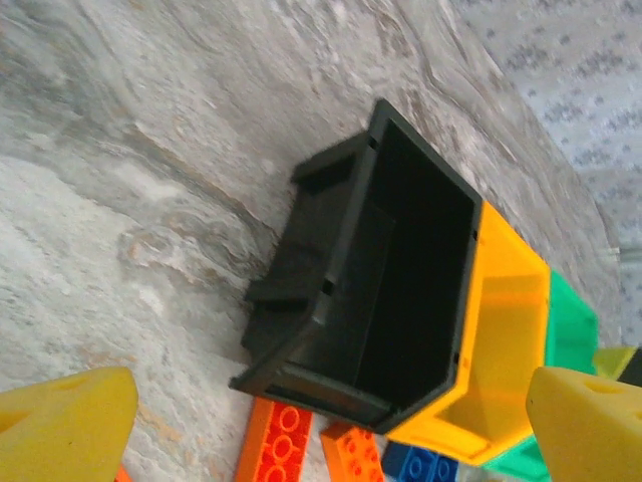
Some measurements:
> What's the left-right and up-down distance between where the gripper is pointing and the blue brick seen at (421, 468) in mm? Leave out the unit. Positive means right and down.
72, 217
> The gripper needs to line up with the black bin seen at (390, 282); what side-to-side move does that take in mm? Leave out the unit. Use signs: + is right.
48
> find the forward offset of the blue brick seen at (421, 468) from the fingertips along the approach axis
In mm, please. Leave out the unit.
129
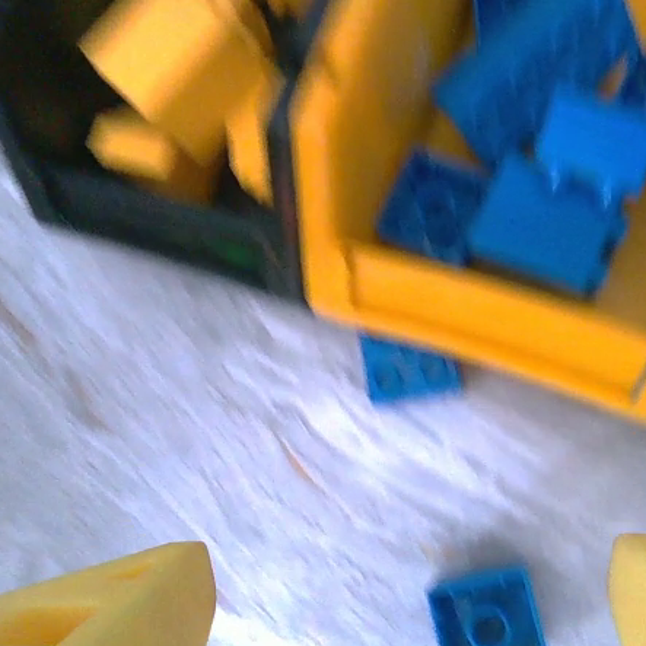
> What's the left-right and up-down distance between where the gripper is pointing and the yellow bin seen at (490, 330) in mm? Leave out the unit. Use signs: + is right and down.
25, -6
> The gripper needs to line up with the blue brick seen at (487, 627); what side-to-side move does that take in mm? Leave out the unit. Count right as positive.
24
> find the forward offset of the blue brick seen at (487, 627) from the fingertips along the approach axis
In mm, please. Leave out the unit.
50
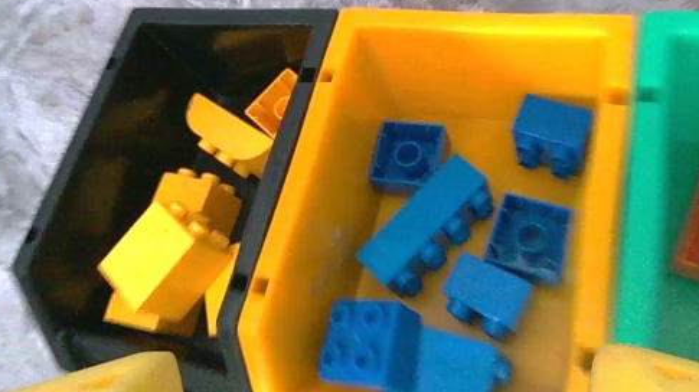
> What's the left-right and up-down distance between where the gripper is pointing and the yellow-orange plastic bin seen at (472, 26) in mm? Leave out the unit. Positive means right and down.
37, -25
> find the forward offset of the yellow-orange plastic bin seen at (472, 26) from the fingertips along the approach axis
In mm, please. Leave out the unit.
158
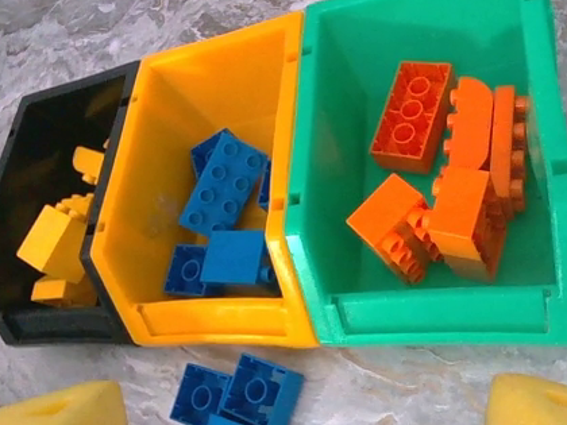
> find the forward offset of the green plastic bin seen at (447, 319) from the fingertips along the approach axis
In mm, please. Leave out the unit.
119
